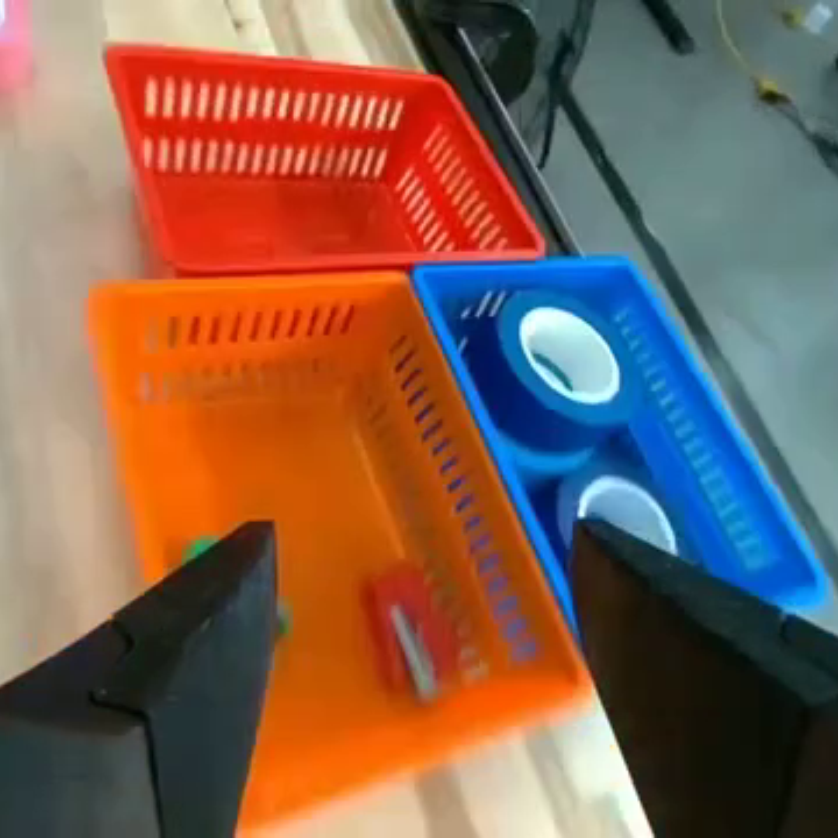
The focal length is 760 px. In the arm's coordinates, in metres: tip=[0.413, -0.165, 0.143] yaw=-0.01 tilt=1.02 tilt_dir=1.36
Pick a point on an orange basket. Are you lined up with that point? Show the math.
Orange basket: pixel (301, 466)
Going straight down, the gripper lands at: (244, 758)
Gap right in the image ≈ 0.011 m
Gap up in the image ≈ 0.100 m
Image right, in the arm's axes = (cos(yaw), sin(yaw)) = (cos(-0.01), sin(-0.01)) = (1.000, -0.010)
Image up, in the arm's axes = (-sin(yaw), cos(yaw)) = (0.010, 1.000)
Move = gap right × image right + gap up × image up = 0.011 × (1.000, -0.010) + 0.100 × (0.010, 1.000) = (0.012, 0.100) m
New position = tip + move = (0.413, -0.165) + (0.012, 0.100) = (0.425, -0.065) m
Length of the move = √(0.012² + 0.100²) = 0.101 m
Lined up (within 0.02 m)? 0.101 ≥ 0.02, so no
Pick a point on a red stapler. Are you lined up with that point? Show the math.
Red stapler: pixel (406, 638)
Going straight down, the gripper lands at: (244, 758)
Gap right in the image ≈ 0.046 m
Gap up in the image ≈ 0.035 m
Image right, in the arm's axes = (cos(yaw), sin(yaw)) = (cos(-0.01), sin(-0.01)) = (1.000, -0.010)
Image up, in the arm's axes = (-sin(yaw), cos(yaw)) = (0.010, 1.000)
Move = gap right × image right + gap up × image up = 0.046 × (1.000, -0.010) + 0.035 × (0.010, 1.000) = (0.046, 0.035) m
New position = tip + move = (0.413, -0.165) + (0.046, 0.035) = (0.459, -0.130) m
Length of the move = √(0.046² + 0.035²) = 0.058 m
Lined up (within 0.02 m)? 0.058 ≥ 0.02, so no
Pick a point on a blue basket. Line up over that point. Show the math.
Blue basket: pixel (699, 443)
Going straight down, the gripper lands at: (244, 758)
Gap right in the image ≈ 0.161 m
Gap up in the image ≈ 0.118 m
Image right, in the arm's axes = (cos(yaw), sin(yaw)) = (cos(-0.01), sin(-0.01)) = (1.000, -0.010)
Image up, in the arm's axes = (-sin(yaw), cos(yaw)) = (0.010, 1.000)
Move = gap right × image right + gap up × image up = 0.161 × (1.000, -0.010) + 0.118 × (0.010, 1.000) = (0.162, 0.116) m
New position = tip + move = (0.413, -0.165) + (0.162, 0.116) = (0.575, -0.049) m
Length of the move = √(0.162² + 0.116²) = 0.199 m
Lined up already (within 0.02 m)? 0.199 ≥ 0.02, so no
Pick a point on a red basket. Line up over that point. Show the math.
Red basket: pixel (292, 152)
Going straight down, the gripper lands at: (244, 758)
Gap right in the image ≈ -0.007 m (measured in the arm's xy plane; from this camera angle, the point appears right of the landing spot)
Gap up in the image ≈ 0.253 m
Image right, in the arm's axes = (cos(yaw), sin(yaw)) = (cos(-0.01), sin(-0.01)) = (1.000, -0.010)
Image up, in the arm's axes = (-sin(yaw), cos(yaw)) = (0.010, 1.000)
Move = gap right × image right + gap up × image up = -0.007 × (1.000, -0.010) + 0.253 × (0.010, 1.000) = (-0.004, 0.253) m
New position = tip + move = (0.413, -0.165) + (-0.004, 0.253) = (0.409, 0.088) m
Length of the move = √((-0.004)² + 0.253²) = 0.253 m
Lined up already (within 0.02 m)? 0.253 ≥ 0.02, so no
